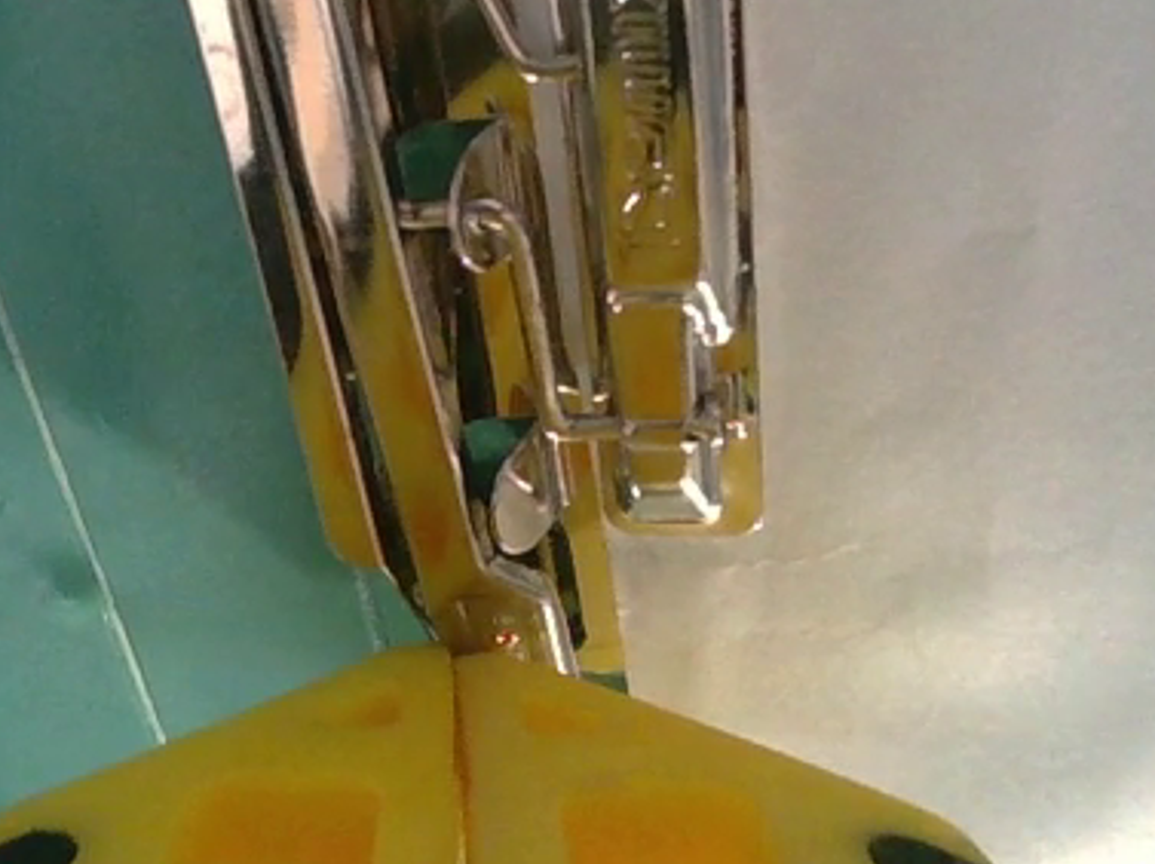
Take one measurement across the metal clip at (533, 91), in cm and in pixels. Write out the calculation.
Physical size ≈ 2.9 cm
Opposite edges: (230, 109), (740, 80)
Size in the image = √((740 - 230)² + (109 - 80)²) = 511 px
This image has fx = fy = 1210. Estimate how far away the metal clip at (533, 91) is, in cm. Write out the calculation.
Depth = focal length · physical size / size in the image = 1210 · 2.9 / 511 = 6.9 cm
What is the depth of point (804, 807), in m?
0.066
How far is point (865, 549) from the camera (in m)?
0.085
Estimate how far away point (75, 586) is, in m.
0.091
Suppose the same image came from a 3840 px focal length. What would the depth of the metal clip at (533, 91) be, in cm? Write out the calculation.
Depth = focal length · physical size / size in the image = 3840 · 2.9 / 511 = 21.8 cm
